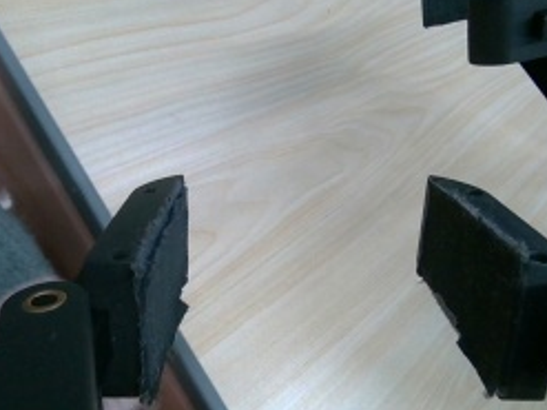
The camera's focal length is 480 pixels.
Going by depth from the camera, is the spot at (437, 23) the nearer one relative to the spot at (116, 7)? Yes
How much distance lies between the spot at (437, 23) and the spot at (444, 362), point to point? The segment joining the spot at (437, 23) and the spot at (444, 362) has a length of 20.9 centimeters.
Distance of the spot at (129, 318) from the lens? The z-distance from the camera to the spot at (129, 318) is 7.3 centimeters.
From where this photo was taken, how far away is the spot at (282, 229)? Looking through the camera, the spot at (282, 229) is about 28.9 centimeters away.
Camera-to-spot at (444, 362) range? The spot at (444, 362) is at a depth of 31.1 centimeters.
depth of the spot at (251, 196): The z-distance from the camera to the spot at (251, 196) is 28.7 centimeters.
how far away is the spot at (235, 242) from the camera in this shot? The distance from the camera to the spot at (235, 242) is 27.0 centimeters.
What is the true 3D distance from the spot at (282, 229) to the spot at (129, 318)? Taking depth into account, the spot at (282, 229) and the spot at (129, 318) are 21.7 centimeters apart.
